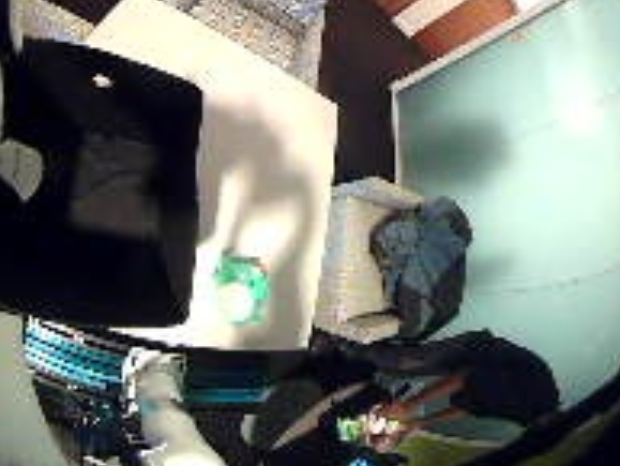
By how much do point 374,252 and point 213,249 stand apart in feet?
3.280

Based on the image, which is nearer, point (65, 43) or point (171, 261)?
point (65, 43)

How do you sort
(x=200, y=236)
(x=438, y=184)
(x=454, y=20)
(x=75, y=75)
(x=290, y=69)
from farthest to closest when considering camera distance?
(x=454, y=20) → (x=438, y=184) → (x=290, y=69) → (x=200, y=236) → (x=75, y=75)

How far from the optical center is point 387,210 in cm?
150.3

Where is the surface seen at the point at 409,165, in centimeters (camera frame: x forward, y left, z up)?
(238.9, -105.2, 63.6)

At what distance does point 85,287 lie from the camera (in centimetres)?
23.8

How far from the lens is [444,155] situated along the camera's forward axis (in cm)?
207.3

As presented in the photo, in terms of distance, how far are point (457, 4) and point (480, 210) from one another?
355.5cm

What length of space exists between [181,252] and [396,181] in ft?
8.288

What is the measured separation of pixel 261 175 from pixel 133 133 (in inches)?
13.07

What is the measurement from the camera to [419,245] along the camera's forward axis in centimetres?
145.1

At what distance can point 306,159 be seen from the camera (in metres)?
0.710

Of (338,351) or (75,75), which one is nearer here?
(75,75)

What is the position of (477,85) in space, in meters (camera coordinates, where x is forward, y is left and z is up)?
(1.735, -1.646, 1.197)

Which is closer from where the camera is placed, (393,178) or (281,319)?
(281,319)

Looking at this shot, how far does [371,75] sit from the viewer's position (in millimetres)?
2396

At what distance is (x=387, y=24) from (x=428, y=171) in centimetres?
290.8

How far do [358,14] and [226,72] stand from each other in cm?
334.7

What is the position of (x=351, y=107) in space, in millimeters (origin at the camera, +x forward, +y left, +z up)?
(2097, -437, 1163)

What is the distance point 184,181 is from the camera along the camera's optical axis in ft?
0.916

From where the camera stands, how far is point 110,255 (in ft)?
1.124

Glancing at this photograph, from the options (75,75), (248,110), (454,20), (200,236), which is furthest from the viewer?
(454,20)

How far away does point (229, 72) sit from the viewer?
535 millimetres
